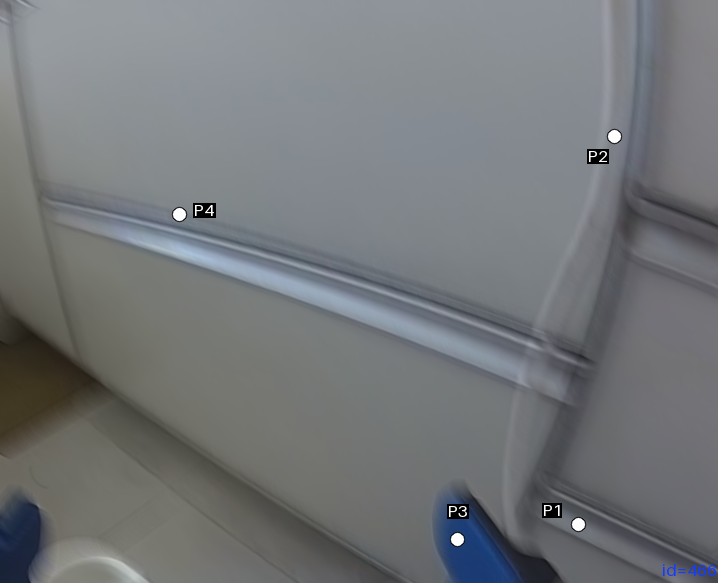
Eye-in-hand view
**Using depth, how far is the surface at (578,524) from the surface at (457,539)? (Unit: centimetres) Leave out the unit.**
31.4

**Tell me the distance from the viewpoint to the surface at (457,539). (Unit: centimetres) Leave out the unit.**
9.9

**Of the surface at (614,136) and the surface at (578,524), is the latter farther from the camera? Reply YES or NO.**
YES

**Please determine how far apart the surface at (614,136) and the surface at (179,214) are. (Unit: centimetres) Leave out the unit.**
40.3

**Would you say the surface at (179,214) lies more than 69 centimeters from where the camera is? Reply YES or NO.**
NO

